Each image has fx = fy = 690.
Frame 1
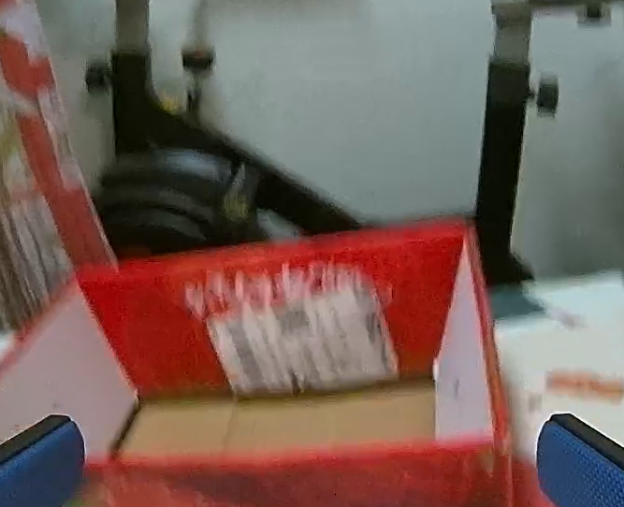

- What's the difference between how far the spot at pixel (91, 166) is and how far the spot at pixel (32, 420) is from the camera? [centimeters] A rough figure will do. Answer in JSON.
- {"value_cm": 74}
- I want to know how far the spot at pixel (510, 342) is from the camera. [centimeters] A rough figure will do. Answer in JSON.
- {"value_cm": 56}
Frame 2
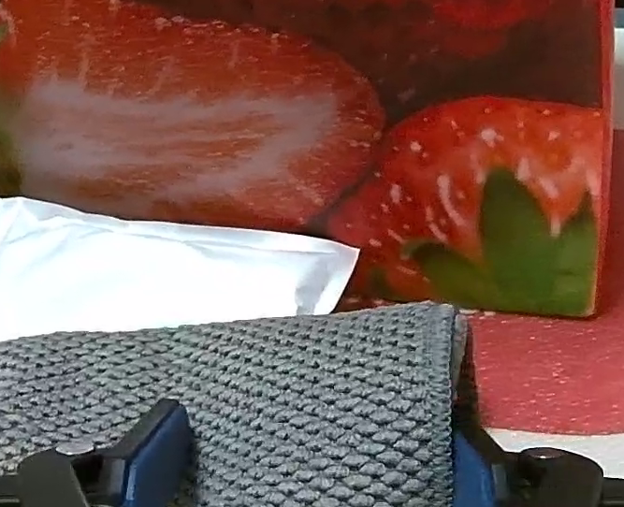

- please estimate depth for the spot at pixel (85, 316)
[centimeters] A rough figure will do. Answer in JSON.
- {"value_cm": 20}
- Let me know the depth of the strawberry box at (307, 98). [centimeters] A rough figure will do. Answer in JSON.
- {"value_cm": 19}
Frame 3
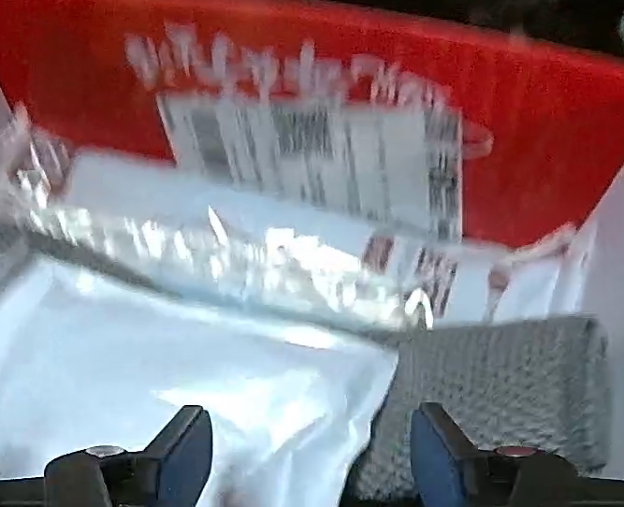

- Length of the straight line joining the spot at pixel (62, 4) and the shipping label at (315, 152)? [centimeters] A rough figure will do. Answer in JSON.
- {"value_cm": 12}
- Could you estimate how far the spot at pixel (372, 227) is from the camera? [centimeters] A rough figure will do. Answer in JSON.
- {"value_cm": 28}
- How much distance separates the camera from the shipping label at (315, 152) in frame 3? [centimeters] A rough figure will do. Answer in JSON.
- {"value_cm": 28}
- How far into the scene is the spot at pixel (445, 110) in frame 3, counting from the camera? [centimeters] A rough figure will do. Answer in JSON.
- {"value_cm": 25}
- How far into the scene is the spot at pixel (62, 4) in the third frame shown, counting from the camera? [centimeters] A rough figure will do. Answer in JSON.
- {"value_cm": 27}
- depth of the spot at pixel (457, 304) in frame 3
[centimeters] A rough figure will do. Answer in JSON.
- {"value_cm": 25}
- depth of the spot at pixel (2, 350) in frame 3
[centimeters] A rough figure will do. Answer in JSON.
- {"value_cm": 19}
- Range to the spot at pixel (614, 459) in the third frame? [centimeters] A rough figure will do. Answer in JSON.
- {"value_cm": 16}
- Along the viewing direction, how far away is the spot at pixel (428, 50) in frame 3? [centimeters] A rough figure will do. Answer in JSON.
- {"value_cm": 23}
